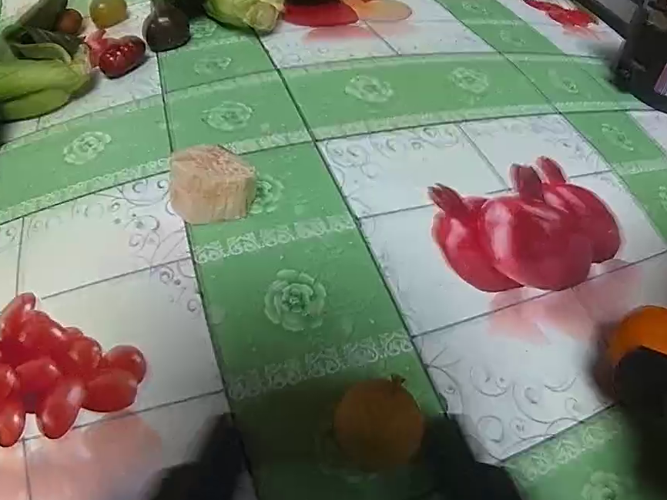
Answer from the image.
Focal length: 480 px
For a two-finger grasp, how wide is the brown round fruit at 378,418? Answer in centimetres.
around 2.3 cm
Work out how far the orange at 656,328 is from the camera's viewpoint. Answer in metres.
around 0.121 m
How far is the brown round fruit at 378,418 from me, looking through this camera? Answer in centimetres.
around 11.3 cm
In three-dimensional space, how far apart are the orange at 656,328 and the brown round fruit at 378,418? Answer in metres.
around 0.090 m
